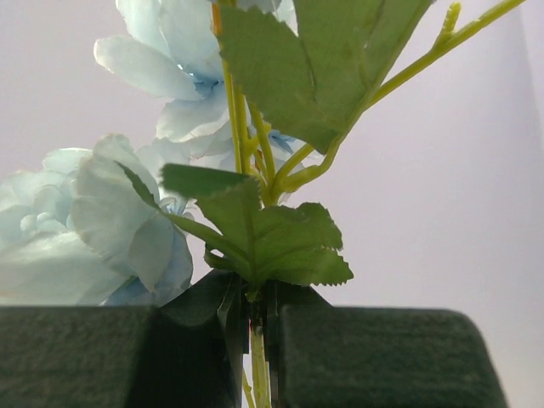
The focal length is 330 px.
direct distance the surface at [524, 50]–the surface at [283, 253]:
80 cm.
closer to viewer the surface at [237, 271] vs the surface at [9, 108]:
The surface at [237, 271].
more remote of the surface at [524, 50] and the surface at [33, 246]:
The surface at [524, 50].
estimated 3D distance, the surface at [33, 246] to the surface at [253, 67]:
7 cm.
deeper of the surface at [253, 67] and the surface at [283, 253]:
The surface at [283, 253].
the surface at [209, 215] observed depth:
8 cm.
